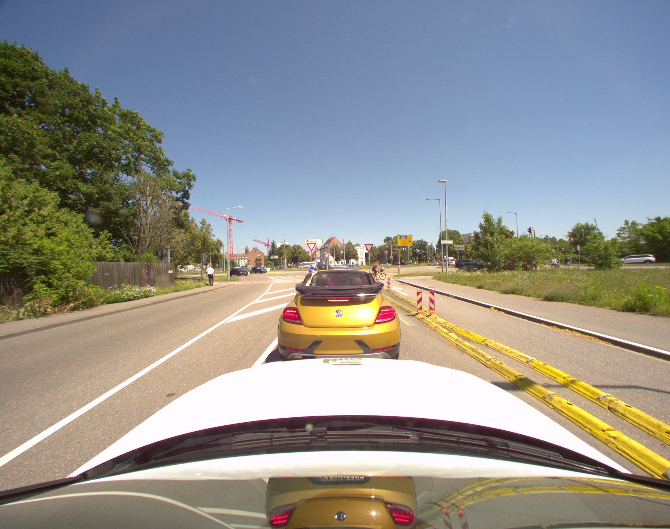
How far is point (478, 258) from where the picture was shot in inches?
943

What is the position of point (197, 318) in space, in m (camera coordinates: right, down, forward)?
(-4.54, 1.73, 7.99)

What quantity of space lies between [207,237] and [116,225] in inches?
730

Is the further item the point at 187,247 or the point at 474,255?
the point at 187,247

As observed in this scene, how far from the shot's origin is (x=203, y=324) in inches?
272

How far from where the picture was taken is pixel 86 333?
6542 mm

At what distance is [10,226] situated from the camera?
10323mm

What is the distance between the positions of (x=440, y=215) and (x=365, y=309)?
3247cm

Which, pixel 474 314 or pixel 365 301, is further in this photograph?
pixel 474 314

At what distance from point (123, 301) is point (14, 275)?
3.97 meters

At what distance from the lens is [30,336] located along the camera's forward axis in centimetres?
656

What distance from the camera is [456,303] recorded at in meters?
9.56

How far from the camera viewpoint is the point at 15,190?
10.6 metres

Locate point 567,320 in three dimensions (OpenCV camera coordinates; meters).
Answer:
(5.40, 1.35, 5.95)

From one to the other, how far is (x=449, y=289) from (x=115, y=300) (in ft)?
54.4

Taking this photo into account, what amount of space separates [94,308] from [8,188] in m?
5.67

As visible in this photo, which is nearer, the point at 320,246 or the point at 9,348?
the point at 9,348

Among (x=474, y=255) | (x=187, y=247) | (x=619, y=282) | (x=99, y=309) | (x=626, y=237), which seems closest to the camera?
(x=99, y=309)

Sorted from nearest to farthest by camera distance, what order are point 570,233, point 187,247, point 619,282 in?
point 619,282 → point 187,247 → point 570,233

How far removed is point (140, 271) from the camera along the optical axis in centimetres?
1507

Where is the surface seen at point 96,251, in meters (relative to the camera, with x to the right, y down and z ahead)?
(-12.45, -0.58, 12.85)

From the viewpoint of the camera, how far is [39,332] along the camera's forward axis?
689 centimetres

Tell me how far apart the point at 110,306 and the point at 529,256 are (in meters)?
30.2
